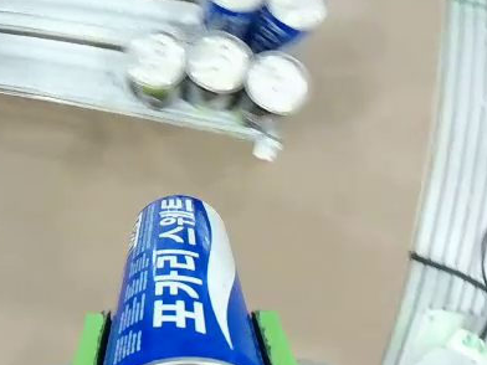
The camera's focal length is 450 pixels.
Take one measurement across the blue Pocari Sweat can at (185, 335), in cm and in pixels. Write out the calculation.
Real size ≈ 4.2 cm
Endpoints: (109, 335), (255, 335)
Size in pixels = 255 − 109 = 146 px
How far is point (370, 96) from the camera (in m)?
0.482
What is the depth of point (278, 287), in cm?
48.3
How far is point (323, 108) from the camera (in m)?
0.481
